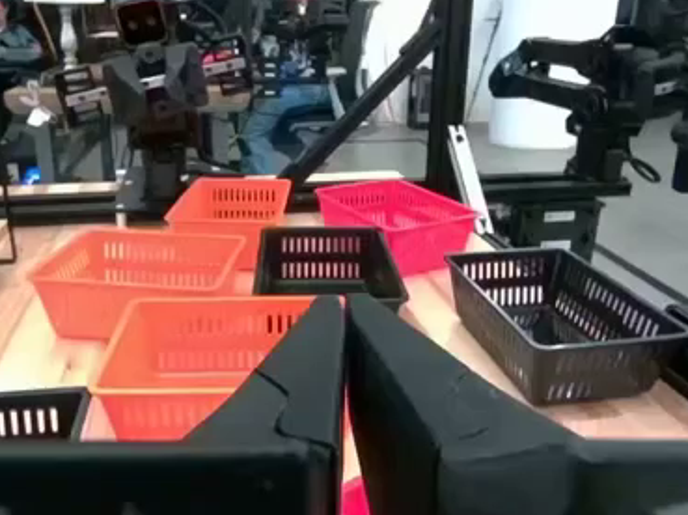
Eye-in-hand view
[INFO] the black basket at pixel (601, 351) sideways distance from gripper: right by 198mm
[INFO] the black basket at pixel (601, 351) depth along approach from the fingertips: 247mm
